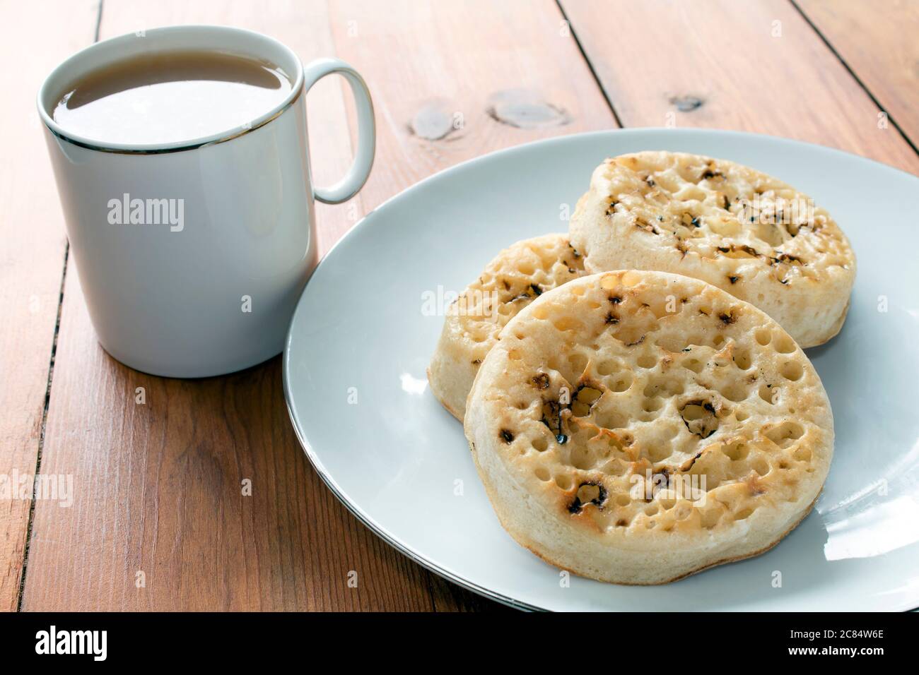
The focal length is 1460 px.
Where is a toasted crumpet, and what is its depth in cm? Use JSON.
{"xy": [646, 426], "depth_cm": 38.2}
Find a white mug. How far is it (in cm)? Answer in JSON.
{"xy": [198, 216], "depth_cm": 41.2}
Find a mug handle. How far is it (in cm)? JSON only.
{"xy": [362, 128], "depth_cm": 47.2}
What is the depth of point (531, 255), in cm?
43.8
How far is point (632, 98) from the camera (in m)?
0.588
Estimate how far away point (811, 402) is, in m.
0.392
